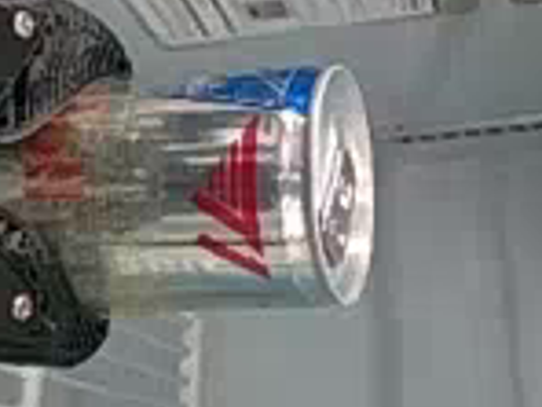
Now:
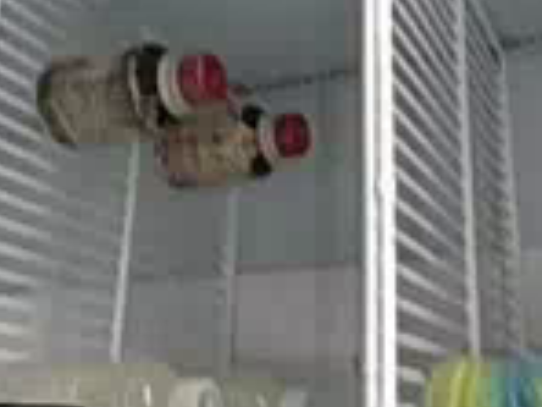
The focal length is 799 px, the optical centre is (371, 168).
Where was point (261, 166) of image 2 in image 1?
out of view
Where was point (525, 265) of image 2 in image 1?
out of view
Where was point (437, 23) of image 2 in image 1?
out of view
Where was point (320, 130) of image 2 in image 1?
out of view
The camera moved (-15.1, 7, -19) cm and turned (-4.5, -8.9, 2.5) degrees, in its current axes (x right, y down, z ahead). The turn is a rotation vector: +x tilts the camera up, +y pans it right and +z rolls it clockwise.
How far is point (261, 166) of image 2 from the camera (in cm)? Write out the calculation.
Same point in image 1: out of view, so can't triangulate
Estimated depth ~ 66.5 cm
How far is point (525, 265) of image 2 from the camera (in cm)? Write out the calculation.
Same point in image 1: out of view, so can't triangulate
Estimated depth ~ 68.4 cm
